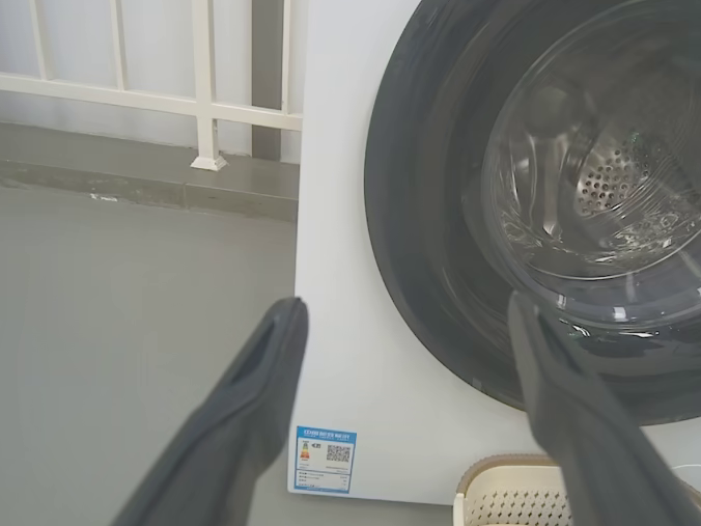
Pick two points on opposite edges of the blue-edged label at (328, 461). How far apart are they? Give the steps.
Physical size ≈ 6.3 cm
Edges: (294, 457), (352, 464)
Apparent size = sqrt((352 - 294)^2 + (464 - 457)^2) = 58 px
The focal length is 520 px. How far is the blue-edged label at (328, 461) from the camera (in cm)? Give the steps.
Distance from the camera = focal length * physical size / apparent size = 520 * 6.3 / 58 = 56.5 cm
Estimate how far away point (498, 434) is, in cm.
54.8
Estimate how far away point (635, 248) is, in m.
0.499
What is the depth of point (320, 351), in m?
0.486
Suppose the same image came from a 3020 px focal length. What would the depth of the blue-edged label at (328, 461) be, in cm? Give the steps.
Distance from the camera = focal length * physical size / apparent size = 3020 * 6.3 / 58 = 328.0 cm
